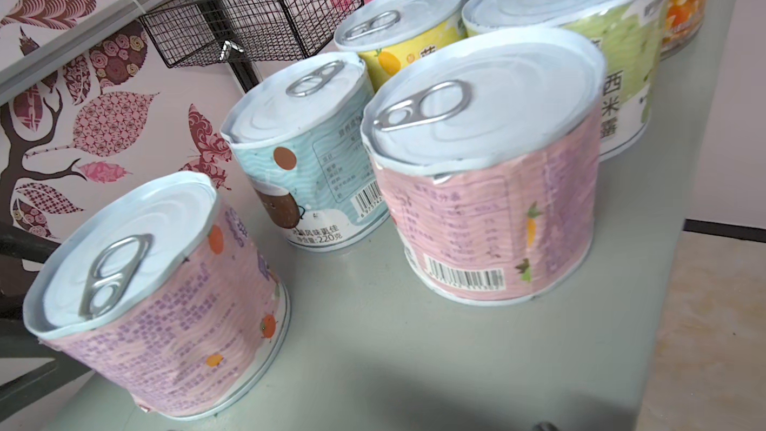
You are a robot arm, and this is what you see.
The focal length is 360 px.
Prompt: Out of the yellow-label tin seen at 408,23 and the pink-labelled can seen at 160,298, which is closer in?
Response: The pink-labelled can.

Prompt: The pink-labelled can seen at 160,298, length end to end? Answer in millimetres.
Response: 93 mm.

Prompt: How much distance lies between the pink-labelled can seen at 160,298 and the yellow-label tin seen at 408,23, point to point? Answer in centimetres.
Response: 16.4 cm.

